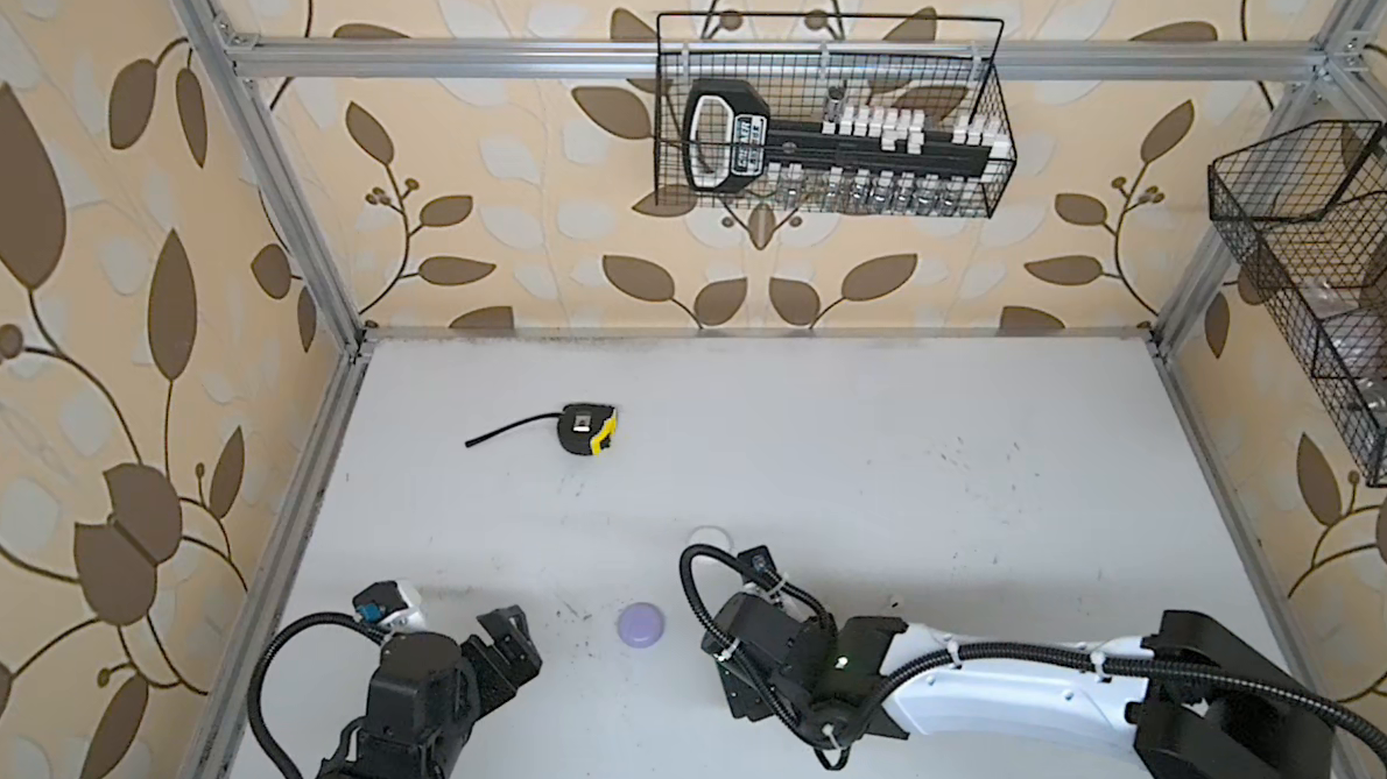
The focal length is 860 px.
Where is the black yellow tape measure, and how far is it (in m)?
(581, 429), 1.080 m
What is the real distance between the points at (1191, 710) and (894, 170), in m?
0.57
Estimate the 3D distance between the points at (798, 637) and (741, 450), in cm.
44.7
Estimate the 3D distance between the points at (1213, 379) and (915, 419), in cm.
42.3
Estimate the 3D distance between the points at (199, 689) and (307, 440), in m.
0.36
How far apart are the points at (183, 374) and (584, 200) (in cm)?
49.4
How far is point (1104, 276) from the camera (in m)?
1.18
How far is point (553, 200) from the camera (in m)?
1.09
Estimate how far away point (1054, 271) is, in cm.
118.0
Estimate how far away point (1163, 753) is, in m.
0.44
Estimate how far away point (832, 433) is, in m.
1.11
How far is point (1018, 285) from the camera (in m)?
1.19
